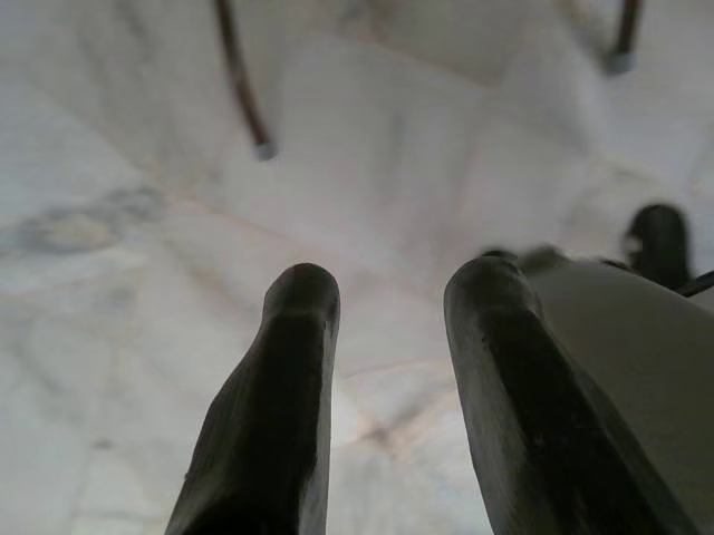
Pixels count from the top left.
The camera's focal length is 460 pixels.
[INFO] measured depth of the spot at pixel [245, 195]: 57.9 cm
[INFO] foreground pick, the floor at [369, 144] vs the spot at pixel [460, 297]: the spot at pixel [460, 297]
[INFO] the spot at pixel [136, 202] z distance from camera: 60.3 cm
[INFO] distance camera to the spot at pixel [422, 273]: 56.2 cm
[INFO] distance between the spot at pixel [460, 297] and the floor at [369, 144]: 48.5 cm
